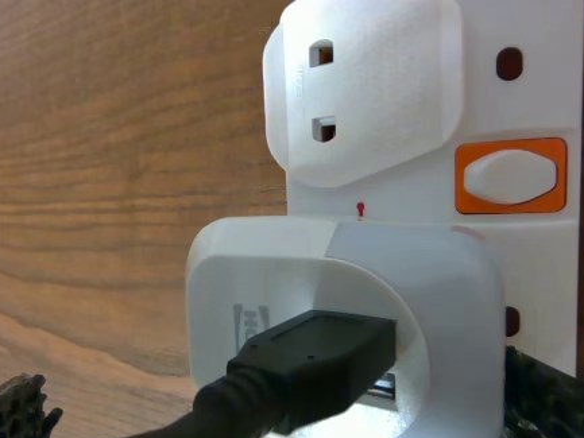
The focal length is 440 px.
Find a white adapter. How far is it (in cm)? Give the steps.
Pixel: (424, 88)
Edges: (211, 224), (576, 231)
Size in pixels = sqrt((576 - 211)^2 + (231 - 224)^2) = 365 px
Real size ≈ 7.8 cm
Depth = focal length * real size / size in pixels = 440 * 7.8 / 365 = 9.4 cm
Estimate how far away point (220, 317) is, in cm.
9.7
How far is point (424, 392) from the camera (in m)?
0.074
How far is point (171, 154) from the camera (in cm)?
17.5
